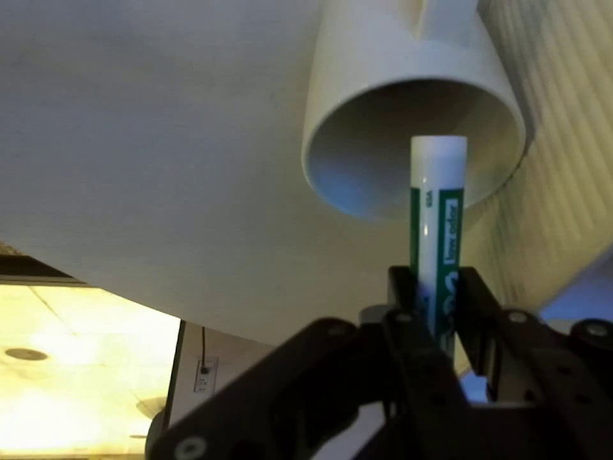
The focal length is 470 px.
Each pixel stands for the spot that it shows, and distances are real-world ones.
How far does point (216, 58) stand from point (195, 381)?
4.441ft

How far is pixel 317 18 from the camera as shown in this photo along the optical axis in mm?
247

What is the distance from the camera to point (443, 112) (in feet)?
0.67

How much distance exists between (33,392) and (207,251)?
139.53 inches

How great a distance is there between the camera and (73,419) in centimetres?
396.4

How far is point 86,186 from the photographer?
1.219 ft

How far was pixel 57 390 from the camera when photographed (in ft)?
10.88

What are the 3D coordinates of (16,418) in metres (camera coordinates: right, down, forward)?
(-2.235, 1.465, 3.843)

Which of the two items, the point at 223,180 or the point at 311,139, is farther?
the point at 223,180

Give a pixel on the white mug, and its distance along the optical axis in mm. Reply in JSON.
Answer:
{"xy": [366, 71], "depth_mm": 148}

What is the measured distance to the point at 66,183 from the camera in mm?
369

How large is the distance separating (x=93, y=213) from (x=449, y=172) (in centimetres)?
33.8

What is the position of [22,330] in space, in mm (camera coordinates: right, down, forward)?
(-1440, 514, 2527)

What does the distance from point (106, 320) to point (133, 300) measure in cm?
209.2

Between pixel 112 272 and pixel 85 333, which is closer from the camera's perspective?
pixel 112 272

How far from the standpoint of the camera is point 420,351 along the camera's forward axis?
10.3 cm

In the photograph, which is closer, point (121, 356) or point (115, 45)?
point (115, 45)

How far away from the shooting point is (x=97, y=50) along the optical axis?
0.27 m
